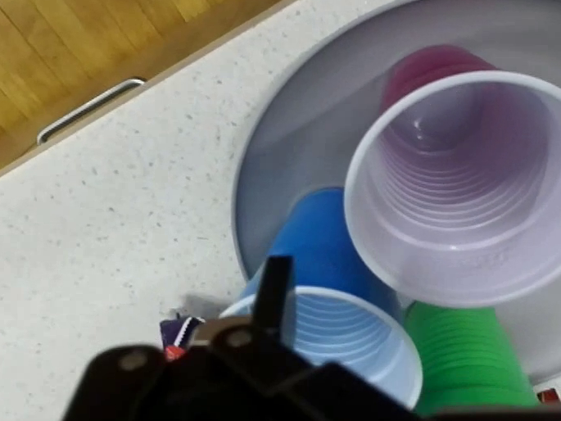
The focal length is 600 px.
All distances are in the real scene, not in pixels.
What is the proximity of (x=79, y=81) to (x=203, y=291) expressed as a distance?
97.2cm

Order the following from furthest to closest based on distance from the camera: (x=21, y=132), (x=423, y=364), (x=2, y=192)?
1. (x=21, y=132)
2. (x=2, y=192)
3. (x=423, y=364)

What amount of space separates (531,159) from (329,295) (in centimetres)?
10.6

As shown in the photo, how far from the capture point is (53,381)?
0.442 meters

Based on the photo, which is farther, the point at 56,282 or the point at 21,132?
the point at 21,132

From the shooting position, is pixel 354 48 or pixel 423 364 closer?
pixel 354 48

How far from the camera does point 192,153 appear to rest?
34.0cm

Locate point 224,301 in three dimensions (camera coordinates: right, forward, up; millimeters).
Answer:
(-35, 391, -59)

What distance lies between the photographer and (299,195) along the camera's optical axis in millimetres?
342

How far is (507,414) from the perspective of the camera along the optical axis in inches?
3.52

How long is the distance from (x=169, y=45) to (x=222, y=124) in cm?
89.5

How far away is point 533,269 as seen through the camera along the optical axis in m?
0.220

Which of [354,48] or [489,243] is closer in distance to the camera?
[489,243]

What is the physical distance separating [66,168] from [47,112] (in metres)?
1.013

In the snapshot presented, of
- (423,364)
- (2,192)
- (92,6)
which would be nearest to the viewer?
(423,364)

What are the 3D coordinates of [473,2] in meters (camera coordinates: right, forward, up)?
(0.091, 0.274, 0.098)

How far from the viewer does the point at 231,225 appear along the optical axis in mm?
340

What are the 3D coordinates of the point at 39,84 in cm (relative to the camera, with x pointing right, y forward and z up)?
(-47.8, 125.7, 25.2)

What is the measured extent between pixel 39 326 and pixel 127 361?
1.111ft

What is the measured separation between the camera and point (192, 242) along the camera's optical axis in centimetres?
37.1

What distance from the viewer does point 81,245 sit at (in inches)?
14.95

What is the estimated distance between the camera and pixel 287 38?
0.302 m

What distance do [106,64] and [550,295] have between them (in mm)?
1054
